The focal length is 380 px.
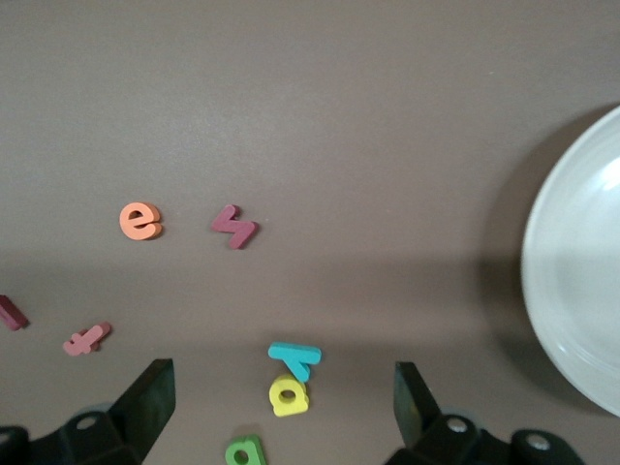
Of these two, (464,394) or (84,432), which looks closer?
(84,432)

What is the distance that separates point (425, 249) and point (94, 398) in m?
0.264

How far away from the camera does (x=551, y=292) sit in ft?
0.748

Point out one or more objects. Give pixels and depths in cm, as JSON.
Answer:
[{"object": "yellow letter", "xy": [288, 395], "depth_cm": 26.1}]

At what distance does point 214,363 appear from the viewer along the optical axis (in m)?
0.264

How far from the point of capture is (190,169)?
0.253m

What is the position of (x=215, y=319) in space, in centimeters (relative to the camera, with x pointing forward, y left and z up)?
(26.1, 6.8, -5.9)

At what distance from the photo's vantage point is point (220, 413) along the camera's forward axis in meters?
0.268

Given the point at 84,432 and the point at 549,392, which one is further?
the point at 549,392

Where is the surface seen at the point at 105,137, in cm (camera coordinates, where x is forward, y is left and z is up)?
(25.7, 14.4, 6.7)

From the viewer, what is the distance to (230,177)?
0.251 m

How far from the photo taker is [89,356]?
0.899 ft

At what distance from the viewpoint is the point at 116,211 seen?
10.29 inches

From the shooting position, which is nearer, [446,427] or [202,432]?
[446,427]

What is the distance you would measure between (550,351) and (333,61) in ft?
0.716

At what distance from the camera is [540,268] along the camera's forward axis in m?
0.223

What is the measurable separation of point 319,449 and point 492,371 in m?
0.131

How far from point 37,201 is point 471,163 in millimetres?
300
